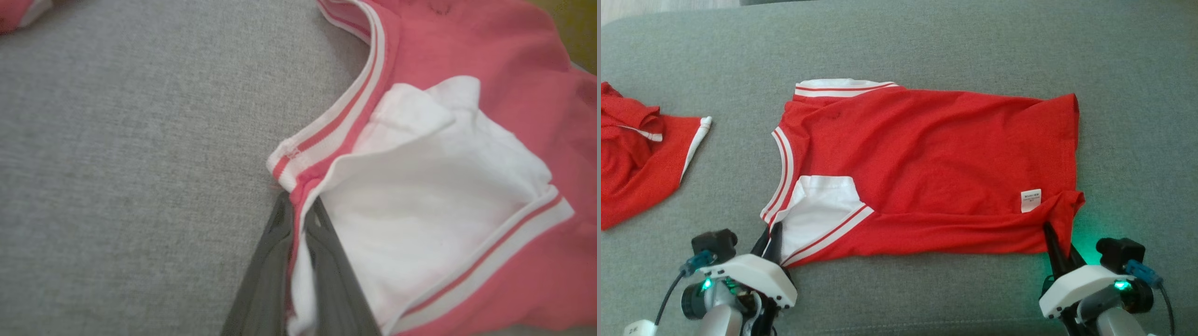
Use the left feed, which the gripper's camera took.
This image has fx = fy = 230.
Q: Would the point at x=501, y=134 be farther from the viewpoint than the point at x=249, y=205? True or false?
A: true
Q: Which has the larger depth value, the point at x=55, y=272 or the point at x=516, y=167?
A: point at x=516, y=167
Q: What is the depth value of the white armhole at x=420, y=211? Answer in centimetres. Digits only.
A: 10.1
Q: closer one? the point at x=515, y=173 / the point at x=68, y=137
A: point at x=68, y=137
Q: How far is the point at x=398, y=124 from me, looking through this camera? Answer in centimetres. Digits only.
A: 10.0
